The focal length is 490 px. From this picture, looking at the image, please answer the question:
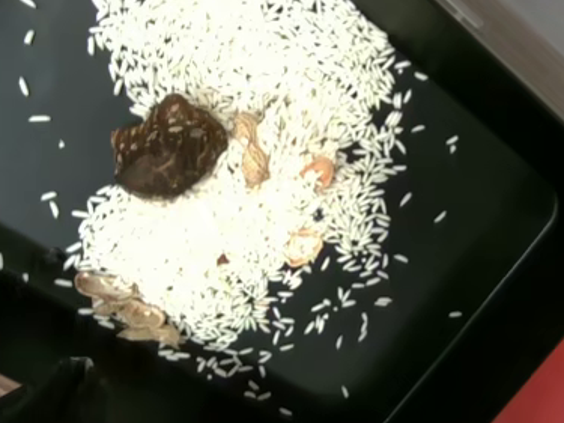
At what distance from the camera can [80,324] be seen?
21.0cm

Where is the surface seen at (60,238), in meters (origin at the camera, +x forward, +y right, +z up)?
(0.205, -0.087, -0.011)

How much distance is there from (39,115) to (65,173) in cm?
2.3

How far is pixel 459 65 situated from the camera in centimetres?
17.3

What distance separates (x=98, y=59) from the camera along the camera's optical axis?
18.8 centimetres

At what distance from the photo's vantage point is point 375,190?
20.6cm

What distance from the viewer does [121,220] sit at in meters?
0.202

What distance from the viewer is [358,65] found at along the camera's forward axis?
0.193 metres

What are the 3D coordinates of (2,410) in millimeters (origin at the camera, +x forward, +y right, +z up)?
(75, -40, -29)

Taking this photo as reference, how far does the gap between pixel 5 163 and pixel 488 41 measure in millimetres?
195

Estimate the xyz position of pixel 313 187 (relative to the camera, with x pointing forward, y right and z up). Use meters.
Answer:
(0.200, 0.013, 0.010)

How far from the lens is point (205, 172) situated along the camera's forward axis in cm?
18.4

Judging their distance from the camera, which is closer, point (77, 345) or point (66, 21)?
point (66, 21)

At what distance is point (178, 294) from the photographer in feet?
0.694

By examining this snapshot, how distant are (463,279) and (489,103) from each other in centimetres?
8.3

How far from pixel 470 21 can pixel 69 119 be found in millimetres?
160

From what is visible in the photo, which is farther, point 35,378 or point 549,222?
point 549,222

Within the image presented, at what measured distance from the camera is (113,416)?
0.616ft

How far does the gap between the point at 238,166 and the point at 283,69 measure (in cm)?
4.1

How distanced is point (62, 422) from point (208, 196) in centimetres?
11.8

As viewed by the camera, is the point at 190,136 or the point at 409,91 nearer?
the point at 190,136
